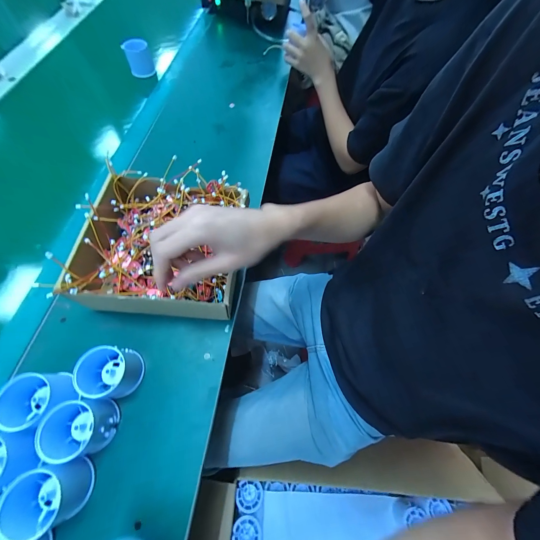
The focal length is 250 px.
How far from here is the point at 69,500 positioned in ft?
0.78

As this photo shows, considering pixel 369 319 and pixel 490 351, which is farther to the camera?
pixel 369 319

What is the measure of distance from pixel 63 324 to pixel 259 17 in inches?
33.98

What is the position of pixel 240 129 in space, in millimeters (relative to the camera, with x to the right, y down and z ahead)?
(-61, -296, 518)

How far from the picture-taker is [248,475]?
0.48m

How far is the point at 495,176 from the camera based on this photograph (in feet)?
0.62

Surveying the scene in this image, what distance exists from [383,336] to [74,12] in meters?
1.16

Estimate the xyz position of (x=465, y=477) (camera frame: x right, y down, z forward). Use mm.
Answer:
(380, 402, 477)

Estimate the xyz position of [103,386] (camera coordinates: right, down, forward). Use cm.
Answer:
(-19.8, 13.8, 29.1)

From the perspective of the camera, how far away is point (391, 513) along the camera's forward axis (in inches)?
20.33

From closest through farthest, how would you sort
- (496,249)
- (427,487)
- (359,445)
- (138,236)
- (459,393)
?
(496,249) < (459,393) < (138,236) < (359,445) < (427,487)

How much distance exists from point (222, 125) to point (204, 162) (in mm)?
95

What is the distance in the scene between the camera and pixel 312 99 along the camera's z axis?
1.13 metres

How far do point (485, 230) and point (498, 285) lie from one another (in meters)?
0.04

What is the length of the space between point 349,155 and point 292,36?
281 millimetres

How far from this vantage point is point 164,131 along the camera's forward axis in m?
0.47

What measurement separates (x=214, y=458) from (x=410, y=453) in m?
0.41

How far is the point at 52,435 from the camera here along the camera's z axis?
259mm

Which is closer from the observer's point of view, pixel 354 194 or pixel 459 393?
pixel 459 393

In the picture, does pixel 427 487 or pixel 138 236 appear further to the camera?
pixel 427 487

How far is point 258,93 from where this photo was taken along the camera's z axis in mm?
579

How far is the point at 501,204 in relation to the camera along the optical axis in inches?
7.18

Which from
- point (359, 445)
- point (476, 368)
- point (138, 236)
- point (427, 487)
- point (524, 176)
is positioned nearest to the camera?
point (524, 176)
